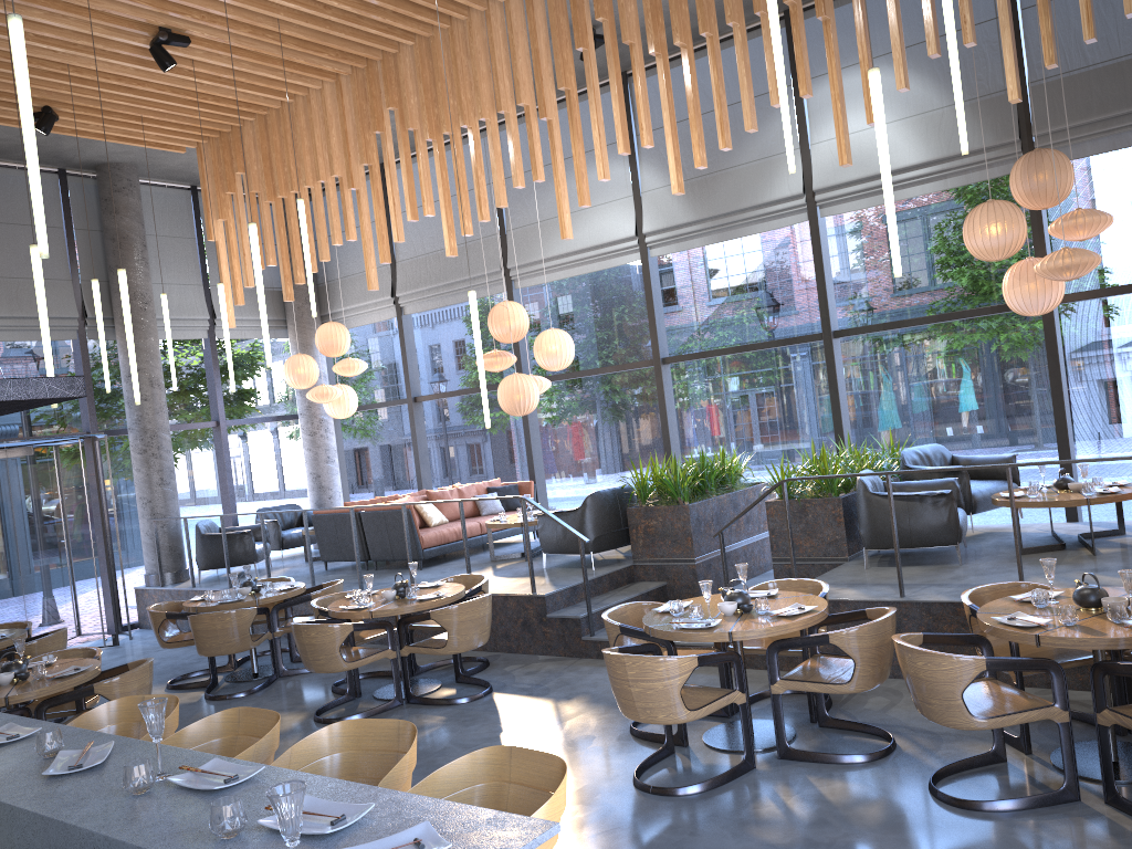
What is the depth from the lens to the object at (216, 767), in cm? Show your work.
Edges: (167, 781), (265, 767)
Real span across the line of sight ~ 28.6 cm
Span in the image = sqrt((265 - 167)**2 + (781 - 767)**2) = 99 px
Focal length ~ 980 px
Depth = focal length * real span / span in the image = 980 * 28.6 / 99 = 283.1 cm
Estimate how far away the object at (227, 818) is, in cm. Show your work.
Edges: (227, 796), (227, 839)
Real span across the line of sight ~ 10.4 cm
Span in the image = 839 - 796 = 43 px
Depth = focal length * real span / span in the image = 980 * 10.4 / 43 = 237.0 cm
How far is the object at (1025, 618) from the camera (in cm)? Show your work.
Edges: (992, 617), (1051, 621)
Real span across the line of sight ~ 29.0 cm
Span in the image = sqrt((1051 - 992)**2 + (621 - 617)**2) = 59 px
Depth = focal length * real span / span in the image = 980 * 29.0 / 59 = 481.7 cm
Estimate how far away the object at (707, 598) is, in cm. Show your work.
Edges: (705, 579), (705, 616)
Real span across the line of sight ~ 21.5 cm
Span in the image = 616 - 579 = 37 px
Depth = focal length * real span / span in the image = 980 * 21.5 / 37 = 569.5 cm
